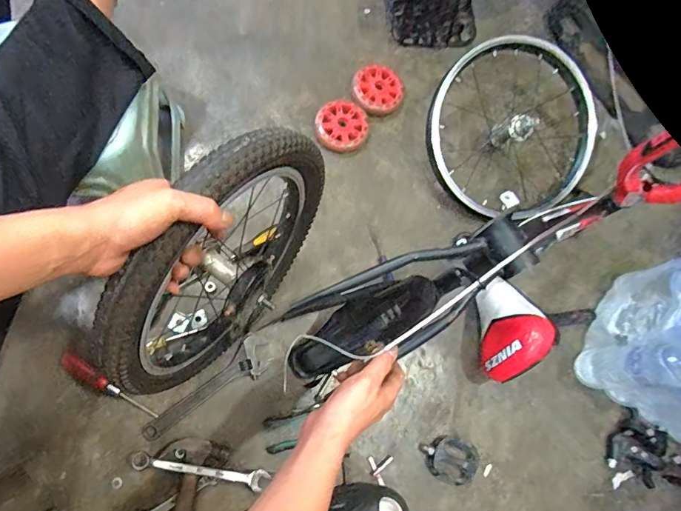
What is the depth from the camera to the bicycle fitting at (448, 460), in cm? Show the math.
Edges: (419, 450), (476, 450)
Real size across the view ≈ 9.6 cm
Size in the image = 476 − 419 = 57 px
Focal length ≈ 430 px
Distance from the camera = focal length × real size ÷ size in the image = 430 × 9.6 ÷ 57 = 72.4 cm
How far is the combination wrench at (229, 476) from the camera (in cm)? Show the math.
Edges: (131, 461), (270, 480)
Real size across the view ≈ 22.1 cm
Size in the image = √((270 − 131)² + (480 − 461)²) = 140 px
Distance from the camera = focal length × real size ÷ size in the image = 430 × 22.1 ÷ 140 = 67.9 cm
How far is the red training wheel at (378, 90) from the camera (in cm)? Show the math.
Edges: (352, 90), (404, 90)
Real size across the view ≈ 10.2 cm
Size in the image = 404 − 352 = 52 px
Distance from the camera = focal length × real size ÷ size in the image = 430 × 10.2 ÷ 52 = 84.3 cm
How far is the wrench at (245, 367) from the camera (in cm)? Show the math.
Edges: (148, 441), (268, 339)
Real size across the view ≈ 26.2 cm
Size in the image = √((268 − 148)² + (441 − 339)²) = 157 px
Distance from the camera = focal length × real size ÷ size in the image = 430 × 26.2 ÷ 157 = 71.8 cm
